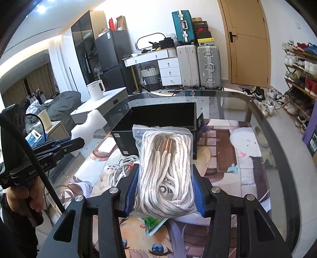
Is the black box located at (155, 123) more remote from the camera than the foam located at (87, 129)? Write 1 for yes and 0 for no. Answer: 1
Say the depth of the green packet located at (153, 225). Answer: 5.5 inches
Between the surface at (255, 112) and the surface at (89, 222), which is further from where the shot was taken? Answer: the surface at (255, 112)
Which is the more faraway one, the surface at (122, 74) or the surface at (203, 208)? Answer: the surface at (122, 74)
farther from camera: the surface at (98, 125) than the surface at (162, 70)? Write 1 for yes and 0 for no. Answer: 0
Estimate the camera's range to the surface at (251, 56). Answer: 56.3 inches
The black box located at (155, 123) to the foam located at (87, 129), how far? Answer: 7.1 inches
